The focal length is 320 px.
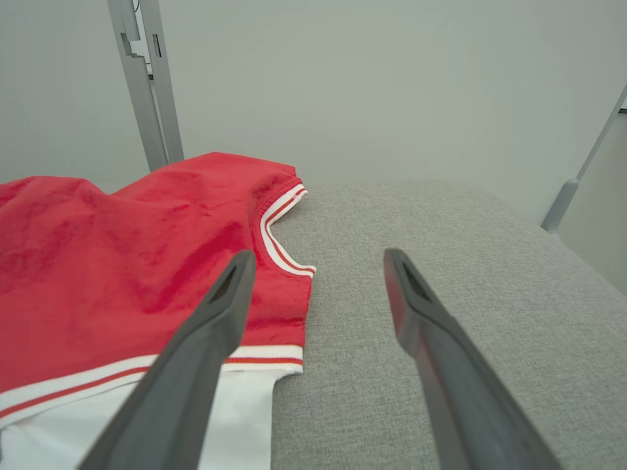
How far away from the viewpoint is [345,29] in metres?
0.572

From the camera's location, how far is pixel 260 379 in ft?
0.589

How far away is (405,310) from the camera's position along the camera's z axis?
8.5cm

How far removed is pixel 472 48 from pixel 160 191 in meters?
0.645

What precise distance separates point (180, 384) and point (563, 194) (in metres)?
1.045

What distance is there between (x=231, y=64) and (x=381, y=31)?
27.9 cm

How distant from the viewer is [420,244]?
1.028 feet

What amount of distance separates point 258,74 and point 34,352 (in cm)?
55.8

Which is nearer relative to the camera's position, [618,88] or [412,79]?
[412,79]

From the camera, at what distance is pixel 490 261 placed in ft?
0.992

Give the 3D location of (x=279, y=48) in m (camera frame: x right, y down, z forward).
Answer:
(-0.062, -0.337, 0.574)

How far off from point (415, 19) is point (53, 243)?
649 mm

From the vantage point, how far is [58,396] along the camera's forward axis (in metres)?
0.158

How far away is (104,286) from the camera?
8.36 inches

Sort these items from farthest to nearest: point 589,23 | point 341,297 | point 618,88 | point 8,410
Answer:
point 618,88, point 589,23, point 341,297, point 8,410

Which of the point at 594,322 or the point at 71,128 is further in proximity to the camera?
the point at 71,128

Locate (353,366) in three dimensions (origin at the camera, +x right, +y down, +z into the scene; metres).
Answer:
(0.025, 0.082, 0.200)

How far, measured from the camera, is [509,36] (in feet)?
2.014

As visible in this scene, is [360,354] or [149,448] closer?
[149,448]

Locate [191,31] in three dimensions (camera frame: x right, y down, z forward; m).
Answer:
(-0.210, -0.351, 0.541)

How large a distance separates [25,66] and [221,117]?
0.345 meters

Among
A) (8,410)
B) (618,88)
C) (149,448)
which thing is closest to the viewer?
(149,448)

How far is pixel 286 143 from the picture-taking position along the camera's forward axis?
676 mm
